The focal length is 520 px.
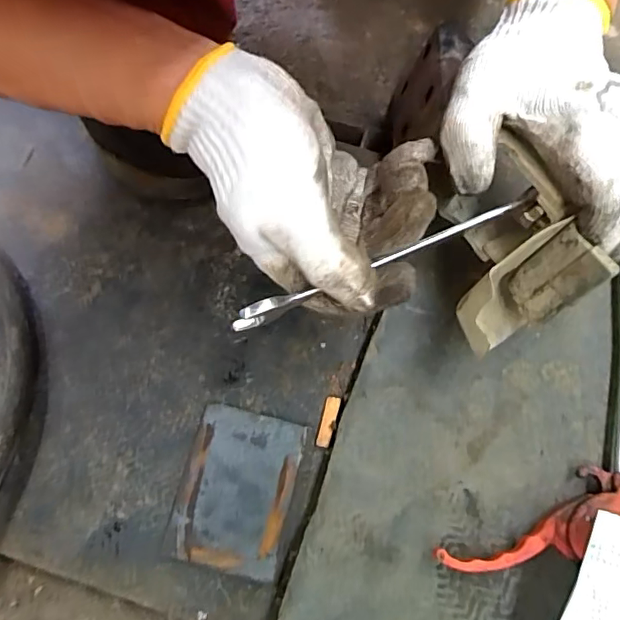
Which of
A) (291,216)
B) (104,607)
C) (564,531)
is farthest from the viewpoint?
(104,607)

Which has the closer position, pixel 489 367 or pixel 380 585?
pixel 380 585

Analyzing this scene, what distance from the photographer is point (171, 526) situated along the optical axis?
0.33 m

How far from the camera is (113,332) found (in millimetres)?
378

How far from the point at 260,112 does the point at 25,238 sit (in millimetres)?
253

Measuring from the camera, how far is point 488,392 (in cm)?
34.8

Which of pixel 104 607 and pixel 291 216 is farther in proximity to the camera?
pixel 104 607

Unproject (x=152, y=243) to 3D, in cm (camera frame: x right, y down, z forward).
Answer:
(-12.1, -5.1, 40.1)

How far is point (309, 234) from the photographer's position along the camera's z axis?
0.25m

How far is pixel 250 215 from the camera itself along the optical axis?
0.815ft

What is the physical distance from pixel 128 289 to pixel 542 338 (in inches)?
11.75

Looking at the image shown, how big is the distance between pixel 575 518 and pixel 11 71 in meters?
0.39

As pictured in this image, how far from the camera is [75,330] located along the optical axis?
38.0 cm

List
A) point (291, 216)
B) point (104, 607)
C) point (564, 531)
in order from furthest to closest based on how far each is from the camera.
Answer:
point (104, 607) > point (564, 531) > point (291, 216)

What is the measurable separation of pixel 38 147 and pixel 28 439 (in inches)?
9.28

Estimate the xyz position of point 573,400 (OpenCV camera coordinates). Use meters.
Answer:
(0.175, 0.060, 0.347)

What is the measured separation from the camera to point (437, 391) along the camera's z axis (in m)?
0.35

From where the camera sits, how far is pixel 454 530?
0.32 m

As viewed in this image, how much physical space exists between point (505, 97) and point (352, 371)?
19.5 cm

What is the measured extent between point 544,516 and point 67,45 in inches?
14.20

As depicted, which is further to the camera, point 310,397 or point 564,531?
point 310,397

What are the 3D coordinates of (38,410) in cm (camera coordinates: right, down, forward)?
(-18.7, 6.9, 35.9)

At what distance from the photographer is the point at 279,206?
246 mm
